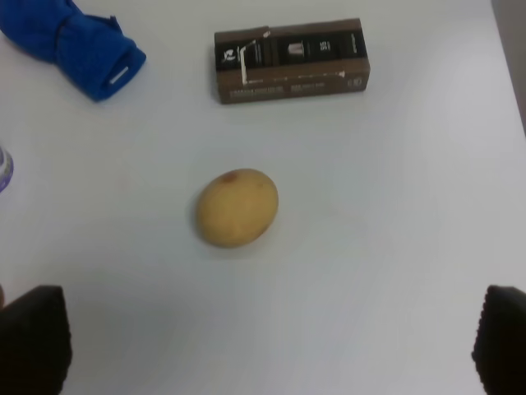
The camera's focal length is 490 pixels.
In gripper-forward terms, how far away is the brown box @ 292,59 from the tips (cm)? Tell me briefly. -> The gripper's remaining advance to be level with the brown box @ 292,59 is 39.0cm.
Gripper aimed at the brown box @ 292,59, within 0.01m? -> No.
